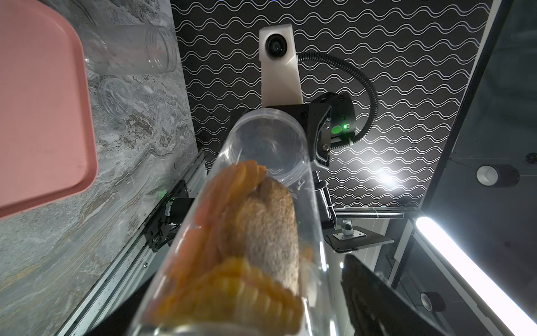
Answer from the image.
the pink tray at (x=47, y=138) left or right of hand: Left
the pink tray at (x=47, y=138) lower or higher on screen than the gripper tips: Higher
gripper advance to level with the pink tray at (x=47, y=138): 157 mm
